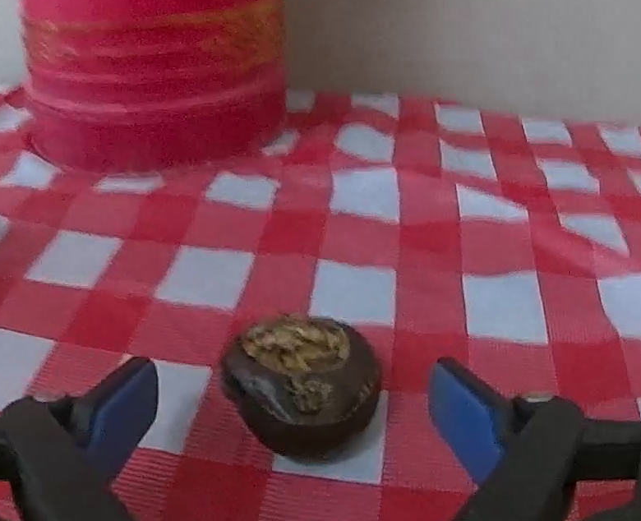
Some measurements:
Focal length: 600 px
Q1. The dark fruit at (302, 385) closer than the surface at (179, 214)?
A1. Yes

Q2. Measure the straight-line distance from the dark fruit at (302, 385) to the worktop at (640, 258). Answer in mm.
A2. In the real scene, the dark fruit at (302, 385) and the worktop at (640, 258) are separated by 179 mm, point to point.

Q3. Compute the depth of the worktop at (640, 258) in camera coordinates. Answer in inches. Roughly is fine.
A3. The distance from the camera to the worktop at (640, 258) is 10 in.

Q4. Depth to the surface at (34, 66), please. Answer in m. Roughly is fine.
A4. Relative to the camera, the surface at (34, 66) sits at a depth of 0.28 m.

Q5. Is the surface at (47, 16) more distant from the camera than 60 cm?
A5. No

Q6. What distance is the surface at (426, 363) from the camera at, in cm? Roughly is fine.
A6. Looking through the camera, the surface at (426, 363) is about 20 cm away.

